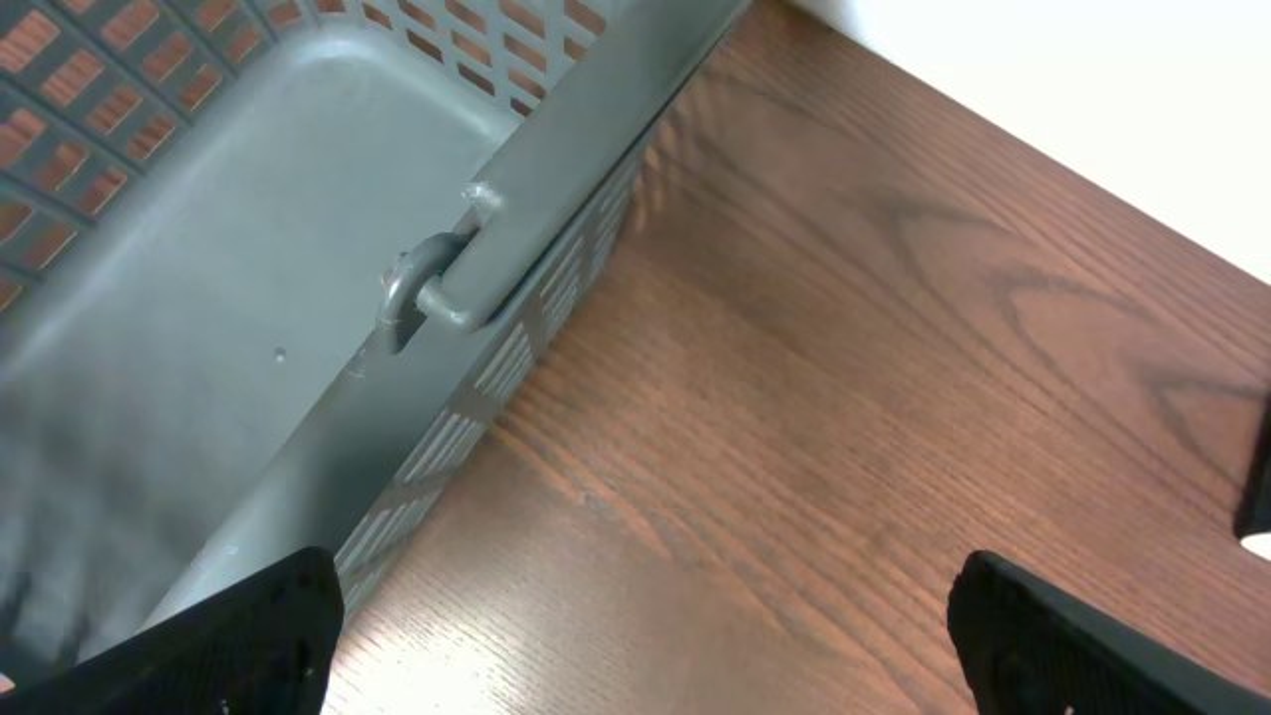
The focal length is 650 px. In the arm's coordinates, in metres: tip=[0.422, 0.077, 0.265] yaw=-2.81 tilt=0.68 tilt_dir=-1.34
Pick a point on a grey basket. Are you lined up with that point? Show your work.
Grey basket: pixel (306, 241)
Going straight down, the gripper lands at: (596, 526)
Gap right in the image ≈ -0.175 m
Gap up in the image ≈ 0.160 m
Image right, in the arm's axes = (cos(yaw), sin(yaw)) = (cos(-2.81), sin(-2.81)) = (-0.946, -0.326)
Image up, in the arm's axes = (-sin(yaw), cos(yaw)) = (0.326, -0.946)
Move = gap right * image right + gap up * image up = -0.175 * (-0.946, -0.326) + 0.160 * (0.326, -0.946) = (0.218, -0.094) m
New position = tip + move = (0.422, 0.077) + (0.218, -0.094) = (0.640, -0.017) m
Length of the move = sqrt(0.218^2 + (-0.094)^2) = 0.237 m
Lined up (within 0.02 m)? 0.237 >= 0.02, so no
